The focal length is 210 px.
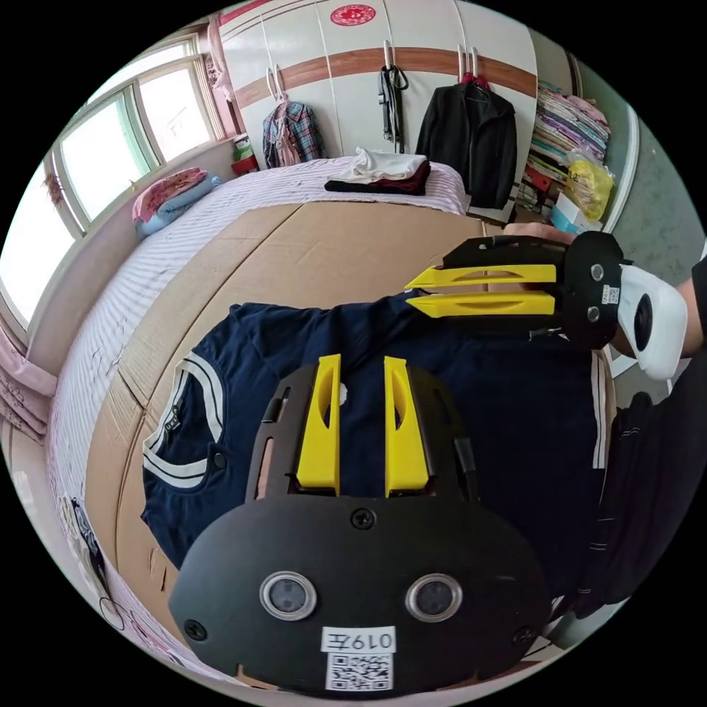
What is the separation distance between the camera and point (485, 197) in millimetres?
1339

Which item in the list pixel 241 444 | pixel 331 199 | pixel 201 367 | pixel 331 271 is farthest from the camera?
pixel 331 199

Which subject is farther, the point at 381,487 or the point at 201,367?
the point at 201,367

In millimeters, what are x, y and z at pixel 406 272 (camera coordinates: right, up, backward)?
(102, 177, -404)

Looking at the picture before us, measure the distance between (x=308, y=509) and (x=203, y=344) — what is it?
1.457 feet

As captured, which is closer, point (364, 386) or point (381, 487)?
point (381, 487)

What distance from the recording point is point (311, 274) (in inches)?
17.19

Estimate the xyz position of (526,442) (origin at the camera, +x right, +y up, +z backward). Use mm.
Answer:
(237, -119, -218)

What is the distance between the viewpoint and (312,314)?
0.344 meters

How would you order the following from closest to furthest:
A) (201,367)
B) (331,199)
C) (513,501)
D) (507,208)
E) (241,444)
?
(513,501) < (241,444) < (201,367) < (331,199) < (507,208)

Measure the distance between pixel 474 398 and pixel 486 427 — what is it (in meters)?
0.045

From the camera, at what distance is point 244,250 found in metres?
0.543

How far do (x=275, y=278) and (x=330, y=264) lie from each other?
0.134 m

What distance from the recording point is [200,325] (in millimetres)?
412

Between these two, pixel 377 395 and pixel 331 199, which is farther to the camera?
pixel 331 199

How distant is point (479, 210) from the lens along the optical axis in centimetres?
155.2

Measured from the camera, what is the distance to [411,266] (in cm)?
41.3

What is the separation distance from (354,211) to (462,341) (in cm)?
53.7

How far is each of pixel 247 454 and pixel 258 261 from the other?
19.20 inches

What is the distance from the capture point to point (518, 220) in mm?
1441

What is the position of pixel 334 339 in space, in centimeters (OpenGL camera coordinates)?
(-3.7, 2.8, -32.2)

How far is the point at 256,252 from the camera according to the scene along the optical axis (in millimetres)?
523

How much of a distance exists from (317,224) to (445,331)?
50.2 cm
